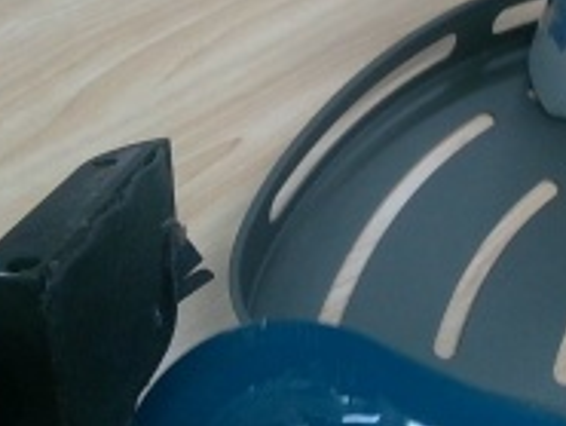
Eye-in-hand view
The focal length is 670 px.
> Say the depth of the rack at x=506, y=240.
24.3 cm
> What's the z-distance of the surface at x=120, y=203 from the camera?
8.4 cm
> What's the distance from my viewpoint to the surface at x=227, y=38?
30.6 cm
